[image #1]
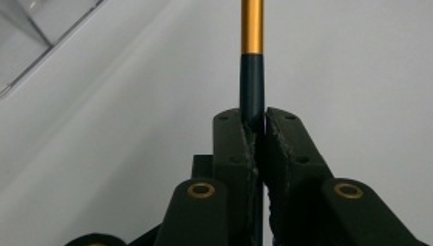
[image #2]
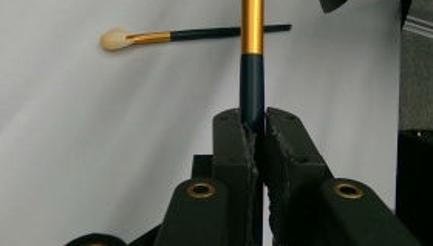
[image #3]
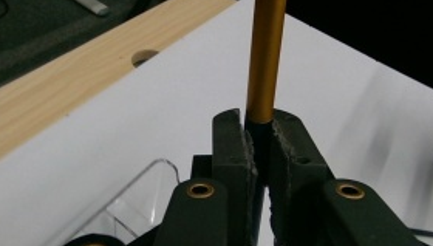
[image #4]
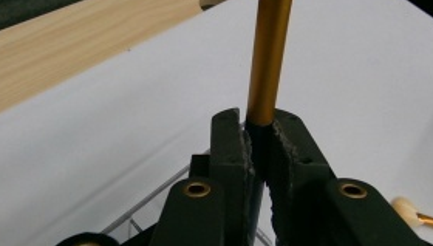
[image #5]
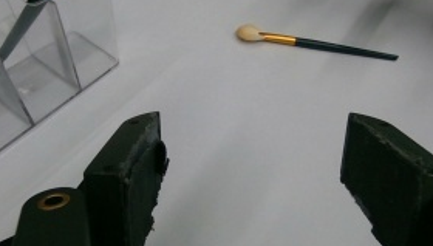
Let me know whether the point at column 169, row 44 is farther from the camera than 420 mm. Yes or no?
No
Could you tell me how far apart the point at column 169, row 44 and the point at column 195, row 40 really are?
About 24 mm
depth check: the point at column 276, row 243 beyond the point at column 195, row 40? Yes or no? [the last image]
No
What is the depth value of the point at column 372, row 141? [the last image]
About 86 mm
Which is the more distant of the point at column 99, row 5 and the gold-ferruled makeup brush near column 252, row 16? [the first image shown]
The point at column 99, row 5
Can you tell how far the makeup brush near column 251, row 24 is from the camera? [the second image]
About 92 mm
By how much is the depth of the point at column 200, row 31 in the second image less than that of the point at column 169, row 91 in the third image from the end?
127 mm
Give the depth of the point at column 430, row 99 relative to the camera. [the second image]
About 1095 mm
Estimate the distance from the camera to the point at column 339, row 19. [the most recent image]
About 352 mm
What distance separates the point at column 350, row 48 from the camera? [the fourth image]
About 384 mm
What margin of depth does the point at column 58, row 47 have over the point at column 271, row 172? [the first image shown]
About 108 mm
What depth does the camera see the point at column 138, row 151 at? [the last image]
About 81 mm
